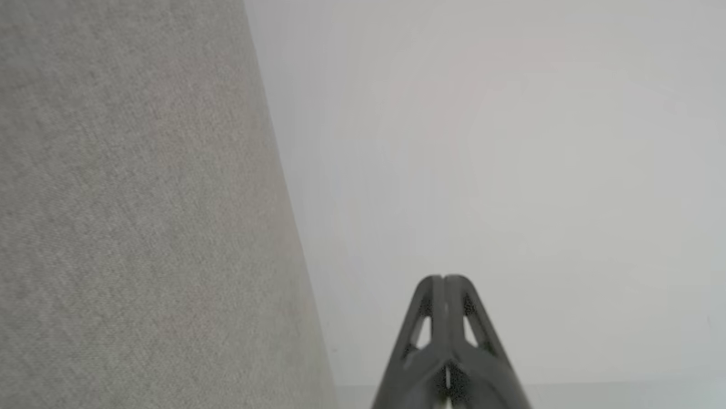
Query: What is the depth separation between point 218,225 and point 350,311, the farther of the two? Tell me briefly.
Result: Something like 47.4 cm.
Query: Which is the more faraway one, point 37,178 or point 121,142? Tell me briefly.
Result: Point 121,142 is farther.
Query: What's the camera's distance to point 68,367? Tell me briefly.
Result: 19.1 cm.
